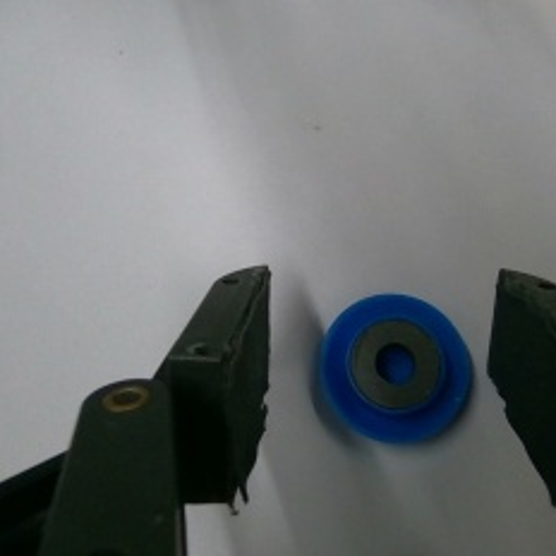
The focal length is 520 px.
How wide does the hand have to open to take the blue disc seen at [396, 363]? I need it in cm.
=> 3.0 cm
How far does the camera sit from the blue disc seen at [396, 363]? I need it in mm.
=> 104 mm
